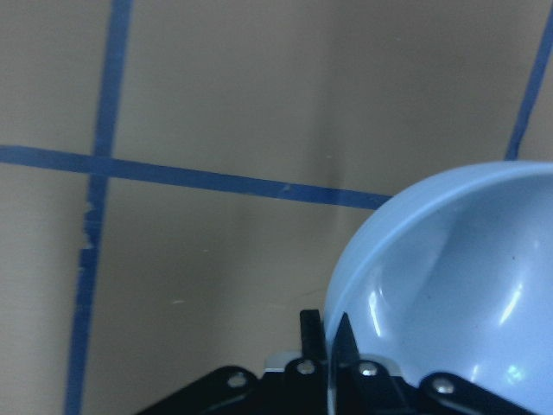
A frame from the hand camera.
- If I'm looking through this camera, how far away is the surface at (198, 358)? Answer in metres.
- 0.253 metres
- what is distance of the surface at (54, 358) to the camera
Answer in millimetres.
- 235 millimetres
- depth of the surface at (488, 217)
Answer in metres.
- 0.175 metres
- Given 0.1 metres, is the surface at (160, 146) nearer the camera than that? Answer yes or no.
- no
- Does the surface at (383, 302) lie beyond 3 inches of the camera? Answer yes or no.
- yes
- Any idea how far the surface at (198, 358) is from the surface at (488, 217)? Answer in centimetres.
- 18.6 centimetres
